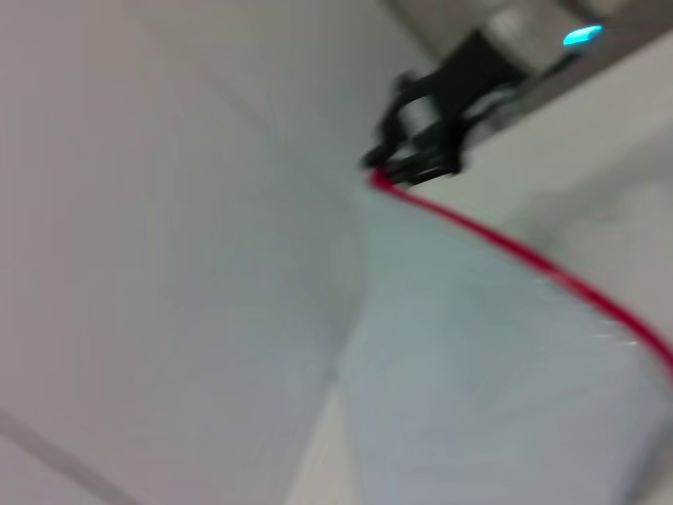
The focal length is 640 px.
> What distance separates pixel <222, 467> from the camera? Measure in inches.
About 23.2 in
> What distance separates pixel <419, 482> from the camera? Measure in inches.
About 18.7 in
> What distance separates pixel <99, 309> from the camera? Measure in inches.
About 22.0 in
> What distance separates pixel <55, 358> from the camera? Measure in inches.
About 20.7 in
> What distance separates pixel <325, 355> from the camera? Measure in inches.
About 27.4 in
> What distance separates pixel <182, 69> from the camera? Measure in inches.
About 27.1 in
